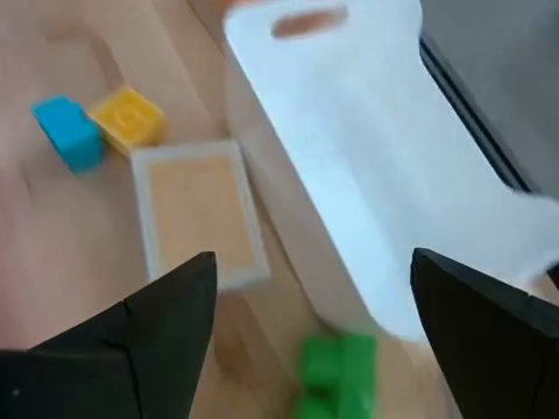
Query: From the camera's view, if a tape measure were pulled out from the blue brick near (72,132) to reach the gripper, which way would it extend, right or left?
A. right
B. left
Result: A.
Query: Which border of the image, left or right, is nearer to the yellow brick near (127,115)?
A. left
B. right
Result: A.
Query: Moving the blue brick near (72,132) the least distance sideways to touch a side border, which border, right or left, would it touch?
A. right
B. left
Result: B.
Query: Splitting the photo down the middle, which half would be wrong to throw away if the yellow brick near (127,115) is needed, right or left?
A. left
B. right
Result: A.
